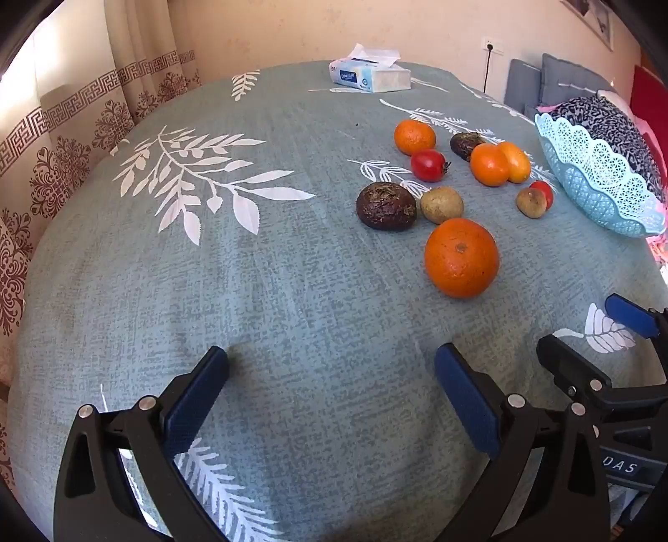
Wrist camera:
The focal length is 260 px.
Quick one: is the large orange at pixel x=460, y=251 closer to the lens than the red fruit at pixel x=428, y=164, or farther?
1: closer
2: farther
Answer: 1
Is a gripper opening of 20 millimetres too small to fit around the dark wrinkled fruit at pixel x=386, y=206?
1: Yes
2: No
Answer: 1
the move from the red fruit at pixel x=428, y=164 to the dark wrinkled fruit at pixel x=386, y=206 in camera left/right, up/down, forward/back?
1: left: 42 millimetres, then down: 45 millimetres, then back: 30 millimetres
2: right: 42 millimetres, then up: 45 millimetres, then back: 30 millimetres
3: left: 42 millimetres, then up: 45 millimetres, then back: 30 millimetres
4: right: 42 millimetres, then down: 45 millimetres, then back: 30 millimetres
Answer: 1
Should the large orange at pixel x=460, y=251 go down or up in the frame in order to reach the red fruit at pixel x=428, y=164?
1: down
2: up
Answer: 2
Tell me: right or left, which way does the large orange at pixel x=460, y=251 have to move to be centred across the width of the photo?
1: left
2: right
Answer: 1
